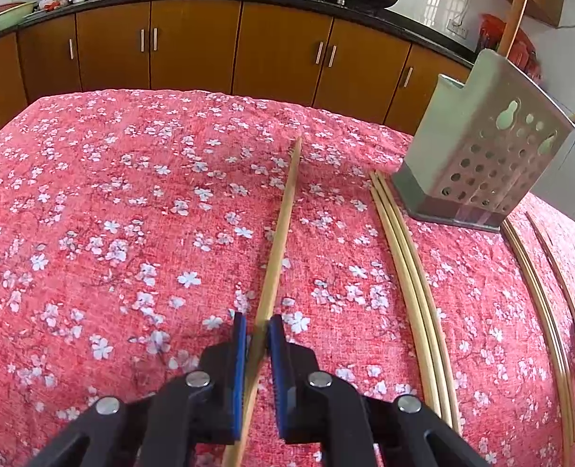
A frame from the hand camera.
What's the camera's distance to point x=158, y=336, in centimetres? 11.4 cm.
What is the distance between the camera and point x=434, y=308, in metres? It's 0.154 m away.
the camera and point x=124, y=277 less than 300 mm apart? Yes.
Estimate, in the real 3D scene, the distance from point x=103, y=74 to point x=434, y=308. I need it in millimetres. ~1505 mm
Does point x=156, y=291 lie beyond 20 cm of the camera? No.
